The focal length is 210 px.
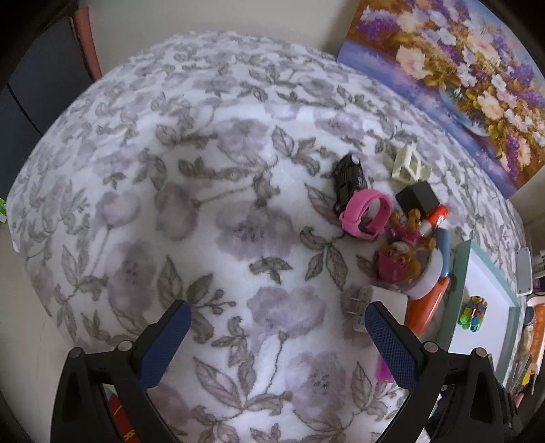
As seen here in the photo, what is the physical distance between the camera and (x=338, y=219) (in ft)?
0.661

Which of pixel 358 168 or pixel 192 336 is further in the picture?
pixel 358 168

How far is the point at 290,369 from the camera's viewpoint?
6.09 inches

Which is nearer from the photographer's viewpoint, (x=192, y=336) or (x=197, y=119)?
(x=192, y=336)

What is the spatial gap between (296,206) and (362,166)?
10.7 centimetres

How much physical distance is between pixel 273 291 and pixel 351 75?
431 mm

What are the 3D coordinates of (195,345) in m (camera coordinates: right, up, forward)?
(-0.068, -0.089, 0.151)

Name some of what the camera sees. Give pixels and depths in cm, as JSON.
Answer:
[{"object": "flowered desk", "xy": [204, 170], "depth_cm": 19.9}]

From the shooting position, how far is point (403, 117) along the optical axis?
0.932 ft

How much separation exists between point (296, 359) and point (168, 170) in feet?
0.732

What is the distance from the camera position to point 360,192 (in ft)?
0.545

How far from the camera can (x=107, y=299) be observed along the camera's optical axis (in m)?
0.148

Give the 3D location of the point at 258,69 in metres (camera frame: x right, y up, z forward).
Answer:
(-0.031, 0.295, 0.272)

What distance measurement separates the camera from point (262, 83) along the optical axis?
0.843ft

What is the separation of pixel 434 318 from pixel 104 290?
361 millimetres

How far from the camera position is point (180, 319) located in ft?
0.307

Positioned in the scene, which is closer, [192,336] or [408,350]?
[408,350]

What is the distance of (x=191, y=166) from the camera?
0.198m
